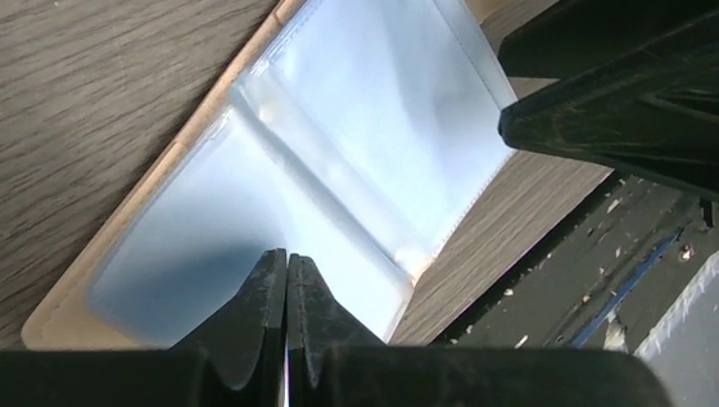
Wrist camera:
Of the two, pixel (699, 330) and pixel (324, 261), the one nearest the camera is pixel (324, 261).
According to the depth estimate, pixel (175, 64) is 13.2 cm from the camera.
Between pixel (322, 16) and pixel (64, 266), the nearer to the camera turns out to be pixel (64, 266).
